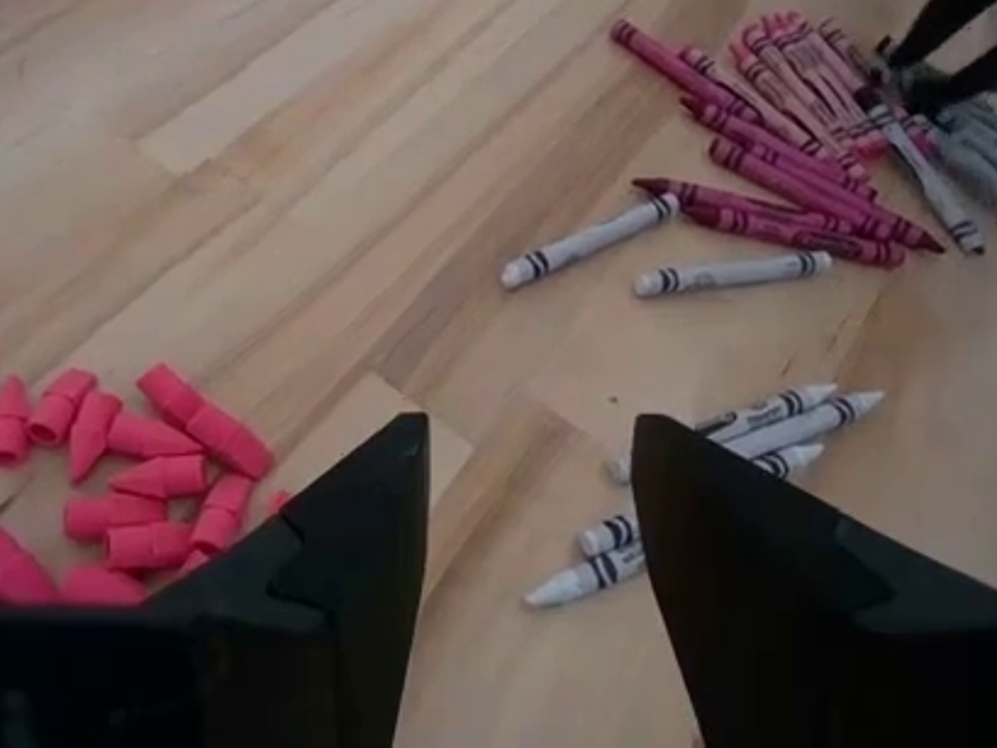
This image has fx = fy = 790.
1. Estimate the camera's range to the silver-white crayon at [603, 235]. Tell me briefly.
Its depth is about 28.9 cm.
2. What side-to-side motion aligns the claw with the silver-white crayon at [603, 235]? Tell me briefly.
3.9 cm right, approximately.
